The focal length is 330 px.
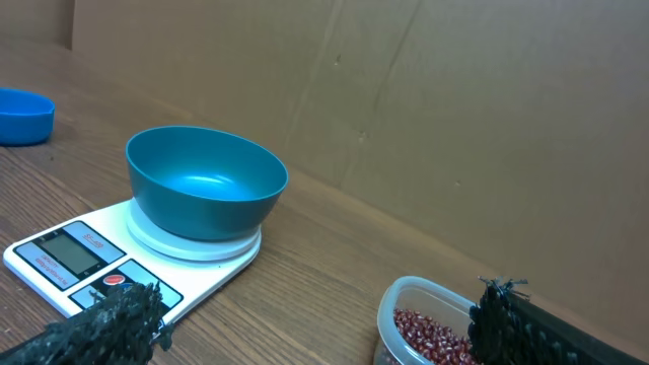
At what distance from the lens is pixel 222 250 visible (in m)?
0.327

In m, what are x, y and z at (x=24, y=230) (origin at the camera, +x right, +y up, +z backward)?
(-0.285, -0.048, -0.313)

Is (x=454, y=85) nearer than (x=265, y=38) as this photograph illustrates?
Yes

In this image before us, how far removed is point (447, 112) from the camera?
55.9cm

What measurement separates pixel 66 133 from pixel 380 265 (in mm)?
510

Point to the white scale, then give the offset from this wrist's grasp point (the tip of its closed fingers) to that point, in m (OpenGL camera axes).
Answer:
(96, 259), offset (-0.199, -0.034, -0.195)

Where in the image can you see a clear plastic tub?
(406, 304)

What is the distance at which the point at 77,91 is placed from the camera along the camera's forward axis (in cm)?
64.2

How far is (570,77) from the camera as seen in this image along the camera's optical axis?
0.484 meters

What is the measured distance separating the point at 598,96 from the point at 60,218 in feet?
2.332

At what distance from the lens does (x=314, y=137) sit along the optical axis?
66.0cm

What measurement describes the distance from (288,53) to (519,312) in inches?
25.22

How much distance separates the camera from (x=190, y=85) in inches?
29.33

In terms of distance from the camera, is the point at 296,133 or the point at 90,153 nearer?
the point at 90,153

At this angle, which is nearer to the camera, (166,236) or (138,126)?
(166,236)

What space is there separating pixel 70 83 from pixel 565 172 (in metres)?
0.929

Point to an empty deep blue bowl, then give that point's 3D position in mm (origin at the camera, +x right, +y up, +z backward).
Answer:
(206, 183), at (-146, -2, -415)

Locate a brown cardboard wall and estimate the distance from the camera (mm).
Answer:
[487, 112], 536 mm

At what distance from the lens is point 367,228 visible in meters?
0.555

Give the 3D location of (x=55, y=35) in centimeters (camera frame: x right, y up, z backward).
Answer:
(-67.6, 36.8, -82.6)

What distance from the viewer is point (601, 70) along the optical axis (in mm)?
469
